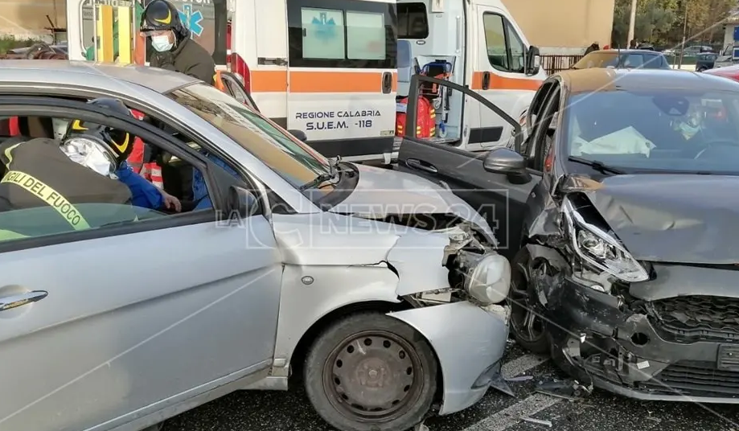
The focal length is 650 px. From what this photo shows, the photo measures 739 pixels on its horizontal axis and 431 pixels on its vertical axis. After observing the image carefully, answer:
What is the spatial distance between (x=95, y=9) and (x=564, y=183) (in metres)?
4.87

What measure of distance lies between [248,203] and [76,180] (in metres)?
0.67

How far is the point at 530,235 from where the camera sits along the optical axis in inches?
149

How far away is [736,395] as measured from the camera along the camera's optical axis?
2.87 meters

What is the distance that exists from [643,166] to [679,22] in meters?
62.9

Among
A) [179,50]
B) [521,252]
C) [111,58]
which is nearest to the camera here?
[521,252]

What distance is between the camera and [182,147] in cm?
261

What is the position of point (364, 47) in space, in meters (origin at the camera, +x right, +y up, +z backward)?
(-0.06, 2.01, -7.80)

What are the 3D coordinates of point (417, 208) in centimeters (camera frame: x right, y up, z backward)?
(23, 3, -315)

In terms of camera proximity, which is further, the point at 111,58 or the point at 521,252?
the point at 111,58

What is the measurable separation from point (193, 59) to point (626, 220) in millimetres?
3874

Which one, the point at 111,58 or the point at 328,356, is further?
the point at 111,58

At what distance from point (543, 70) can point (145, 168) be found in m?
8.40

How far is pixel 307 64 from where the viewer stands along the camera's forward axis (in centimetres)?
730

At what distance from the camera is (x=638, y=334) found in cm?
291

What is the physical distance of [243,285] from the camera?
262cm

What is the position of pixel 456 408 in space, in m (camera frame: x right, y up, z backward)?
(0.39, -0.86, -2.90)

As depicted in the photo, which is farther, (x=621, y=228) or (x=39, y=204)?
(x=621, y=228)

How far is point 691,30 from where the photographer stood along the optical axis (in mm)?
56470

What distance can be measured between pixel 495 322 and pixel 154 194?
161cm

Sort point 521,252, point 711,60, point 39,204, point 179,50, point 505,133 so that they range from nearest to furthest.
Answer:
point 39,204 < point 521,252 < point 179,50 < point 505,133 < point 711,60

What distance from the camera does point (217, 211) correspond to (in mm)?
2639

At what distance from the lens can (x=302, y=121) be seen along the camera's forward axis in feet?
24.2
